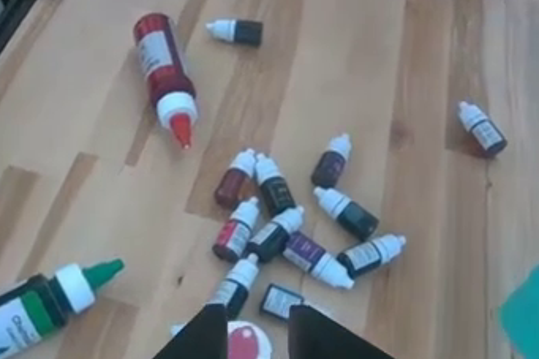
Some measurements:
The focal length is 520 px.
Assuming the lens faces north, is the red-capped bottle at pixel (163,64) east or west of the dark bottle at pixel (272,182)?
West.
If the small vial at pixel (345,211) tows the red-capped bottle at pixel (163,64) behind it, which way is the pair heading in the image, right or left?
Right.
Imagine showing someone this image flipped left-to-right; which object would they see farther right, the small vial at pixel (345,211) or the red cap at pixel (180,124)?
The red cap.
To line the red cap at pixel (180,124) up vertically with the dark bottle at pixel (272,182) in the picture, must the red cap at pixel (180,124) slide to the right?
Yes.
